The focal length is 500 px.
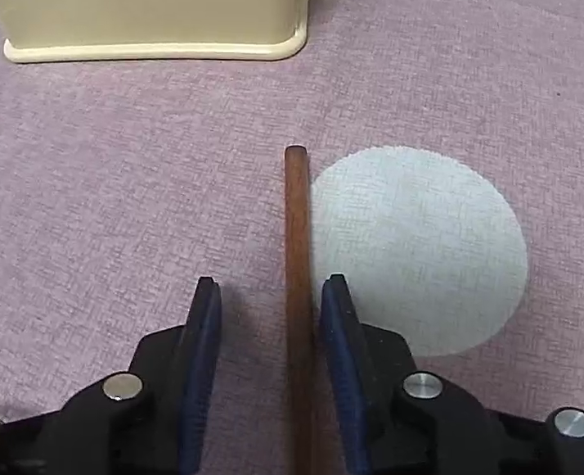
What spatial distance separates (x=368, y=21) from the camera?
0.193 m

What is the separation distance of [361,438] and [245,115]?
121 millimetres

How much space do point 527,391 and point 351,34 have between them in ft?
0.478

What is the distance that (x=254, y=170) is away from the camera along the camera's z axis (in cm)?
15.5

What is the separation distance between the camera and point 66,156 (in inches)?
6.27

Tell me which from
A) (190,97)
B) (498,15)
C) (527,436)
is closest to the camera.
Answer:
(527,436)

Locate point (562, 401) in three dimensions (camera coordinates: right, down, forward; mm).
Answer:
(73, 47, 118)

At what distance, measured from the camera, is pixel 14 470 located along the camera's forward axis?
6.6cm

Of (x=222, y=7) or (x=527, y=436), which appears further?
(x=222, y=7)

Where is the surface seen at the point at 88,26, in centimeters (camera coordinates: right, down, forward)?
(-7.9, -8.0, 17.1)

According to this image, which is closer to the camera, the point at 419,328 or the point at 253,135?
the point at 419,328

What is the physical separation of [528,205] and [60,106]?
0.169 m

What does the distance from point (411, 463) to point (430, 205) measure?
0.094 metres

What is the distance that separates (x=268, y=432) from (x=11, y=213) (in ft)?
0.348

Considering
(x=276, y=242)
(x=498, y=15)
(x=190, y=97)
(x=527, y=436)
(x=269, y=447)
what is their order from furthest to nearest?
(x=498, y=15)
(x=190, y=97)
(x=276, y=242)
(x=269, y=447)
(x=527, y=436)

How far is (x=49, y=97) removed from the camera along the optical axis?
0.568 feet

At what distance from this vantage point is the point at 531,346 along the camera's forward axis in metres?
0.127

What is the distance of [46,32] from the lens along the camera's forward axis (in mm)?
173

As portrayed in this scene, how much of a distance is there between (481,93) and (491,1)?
6.7 cm

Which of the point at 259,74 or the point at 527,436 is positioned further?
the point at 259,74

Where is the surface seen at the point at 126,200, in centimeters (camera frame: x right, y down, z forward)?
(-5.1, -1.1, 15.0)

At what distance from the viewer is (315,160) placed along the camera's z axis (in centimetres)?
15.7

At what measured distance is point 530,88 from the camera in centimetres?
17.4
